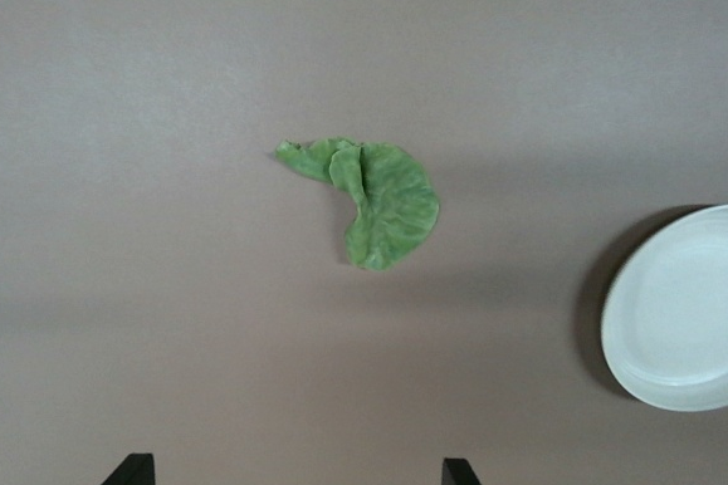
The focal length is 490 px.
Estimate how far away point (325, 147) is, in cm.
40.4
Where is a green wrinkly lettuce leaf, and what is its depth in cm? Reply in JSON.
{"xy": [389, 186], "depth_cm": 41.6}
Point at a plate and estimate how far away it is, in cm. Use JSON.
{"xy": [665, 312], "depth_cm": 45.0}
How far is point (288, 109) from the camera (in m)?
0.402
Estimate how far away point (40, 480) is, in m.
0.514
